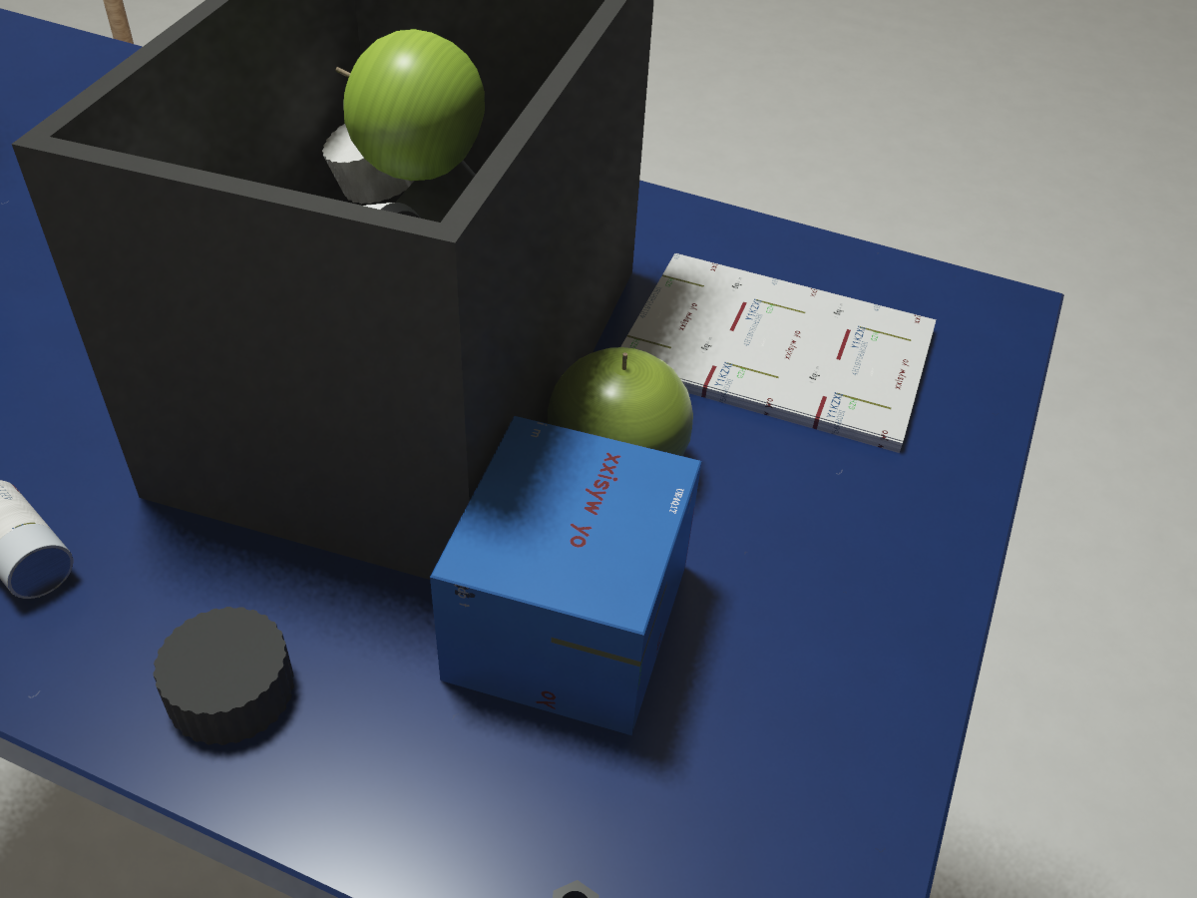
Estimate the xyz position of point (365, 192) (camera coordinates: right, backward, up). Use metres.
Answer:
(-0.141, -0.683, 0.155)

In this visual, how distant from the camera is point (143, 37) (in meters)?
2.925

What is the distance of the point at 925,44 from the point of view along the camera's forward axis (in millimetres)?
3096

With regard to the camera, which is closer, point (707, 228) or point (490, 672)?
point (490, 672)

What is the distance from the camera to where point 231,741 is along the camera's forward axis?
1.728 ft

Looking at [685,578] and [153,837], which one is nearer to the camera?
[685,578]

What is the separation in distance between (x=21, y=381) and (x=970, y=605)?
57.2 centimetres

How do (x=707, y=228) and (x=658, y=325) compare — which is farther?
(x=707, y=228)

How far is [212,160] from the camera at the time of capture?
1.972 ft

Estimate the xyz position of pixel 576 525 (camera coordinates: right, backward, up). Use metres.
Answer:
(-0.010, -0.521, -0.035)

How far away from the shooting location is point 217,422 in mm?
562

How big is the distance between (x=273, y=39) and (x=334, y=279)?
23.4 centimetres

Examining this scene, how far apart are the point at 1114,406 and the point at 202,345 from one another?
6.290 feet

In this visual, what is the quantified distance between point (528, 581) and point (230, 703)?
5.80 inches

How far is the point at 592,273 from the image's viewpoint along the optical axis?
2.226ft

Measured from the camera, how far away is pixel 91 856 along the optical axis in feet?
4.587

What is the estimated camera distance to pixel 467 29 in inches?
27.50

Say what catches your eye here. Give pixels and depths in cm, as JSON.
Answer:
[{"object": "cap", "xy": [224, 674], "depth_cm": 52.1}]
